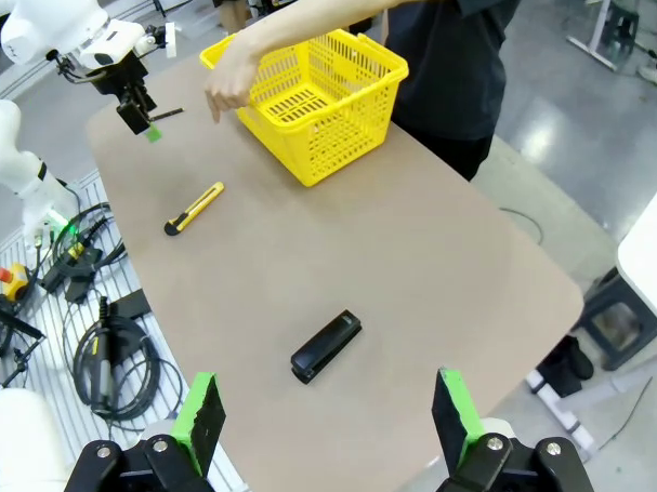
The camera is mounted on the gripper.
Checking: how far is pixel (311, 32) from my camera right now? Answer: 20.4 inches
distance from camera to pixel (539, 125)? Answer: 78.5 inches
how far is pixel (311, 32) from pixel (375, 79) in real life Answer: 7.8 inches
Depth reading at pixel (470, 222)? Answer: 25.7 inches
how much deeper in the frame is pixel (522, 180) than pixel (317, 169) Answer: 44.2 inches
